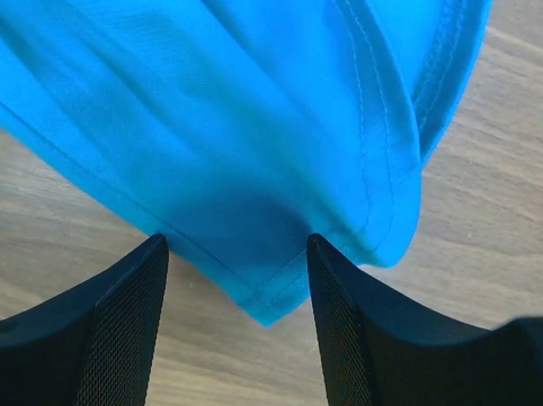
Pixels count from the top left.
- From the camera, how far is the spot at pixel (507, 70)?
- Roughly 14.7 centimeters.
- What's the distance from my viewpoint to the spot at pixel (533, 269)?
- It's roughly 17.8 centimeters from the lens.
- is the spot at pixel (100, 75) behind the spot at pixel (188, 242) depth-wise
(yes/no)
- No.
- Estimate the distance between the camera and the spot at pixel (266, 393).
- It's roughly 18.9 centimeters from the lens.
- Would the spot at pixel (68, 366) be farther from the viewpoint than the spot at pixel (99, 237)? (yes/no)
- No.
